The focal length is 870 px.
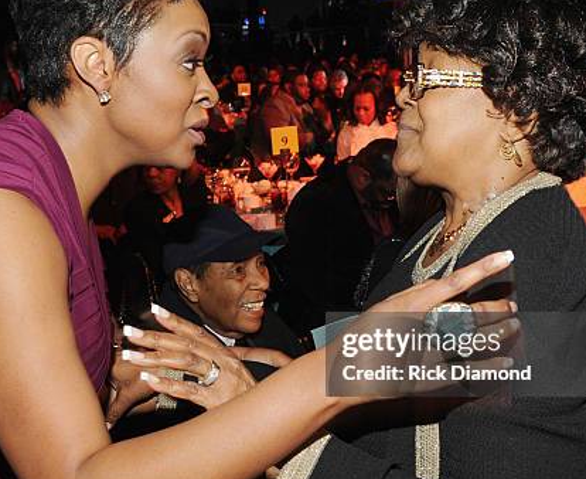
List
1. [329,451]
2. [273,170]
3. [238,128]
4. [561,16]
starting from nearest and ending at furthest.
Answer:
[329,451] → [561,16] → [273,170] → [238,128]

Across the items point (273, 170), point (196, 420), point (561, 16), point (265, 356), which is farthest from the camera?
point (273, 170)

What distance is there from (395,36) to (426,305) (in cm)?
89

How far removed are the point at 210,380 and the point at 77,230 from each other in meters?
0.31

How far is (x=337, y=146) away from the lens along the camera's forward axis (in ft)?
28.5

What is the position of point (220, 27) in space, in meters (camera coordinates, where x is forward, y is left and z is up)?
(25.13, 2.12, 6.15)

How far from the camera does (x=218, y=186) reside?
21.5 ft

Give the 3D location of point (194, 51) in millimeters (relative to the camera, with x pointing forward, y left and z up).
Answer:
(1435, 163, 311)

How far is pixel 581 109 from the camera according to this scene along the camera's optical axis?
63.2 inches

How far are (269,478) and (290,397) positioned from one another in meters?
0.37

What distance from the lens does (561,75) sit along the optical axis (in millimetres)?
1567

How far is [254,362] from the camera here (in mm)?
1856

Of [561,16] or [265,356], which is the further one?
[265,356]

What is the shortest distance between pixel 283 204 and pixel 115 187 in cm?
123

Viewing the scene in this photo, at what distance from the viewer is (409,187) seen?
305 cm

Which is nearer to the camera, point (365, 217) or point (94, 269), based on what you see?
point (94, 269)

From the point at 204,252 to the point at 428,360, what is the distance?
95.2 inches

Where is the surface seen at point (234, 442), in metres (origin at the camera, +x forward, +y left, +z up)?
(1.07, 0.07, -0.25)

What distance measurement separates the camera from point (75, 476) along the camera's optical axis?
105cm

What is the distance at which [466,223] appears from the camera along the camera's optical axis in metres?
1.59

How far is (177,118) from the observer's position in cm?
142

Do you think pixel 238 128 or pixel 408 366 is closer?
pixel 408 366

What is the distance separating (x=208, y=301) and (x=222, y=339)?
0.59ft
